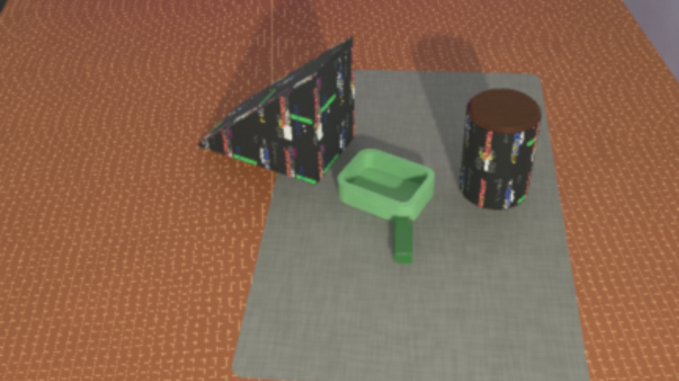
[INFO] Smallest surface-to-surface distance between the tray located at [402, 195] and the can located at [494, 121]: 28 millimeters
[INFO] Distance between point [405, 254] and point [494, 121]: 157 millimeters
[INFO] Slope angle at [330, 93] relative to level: 90°
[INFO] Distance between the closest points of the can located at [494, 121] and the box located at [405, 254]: 71 millimeters
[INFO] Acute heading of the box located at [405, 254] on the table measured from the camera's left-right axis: 87°
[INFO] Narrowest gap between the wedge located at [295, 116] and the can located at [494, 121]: 141 millimeters
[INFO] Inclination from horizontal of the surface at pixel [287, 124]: 90°
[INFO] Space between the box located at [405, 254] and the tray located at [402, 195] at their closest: 6 millimeters
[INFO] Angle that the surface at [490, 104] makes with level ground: 0°
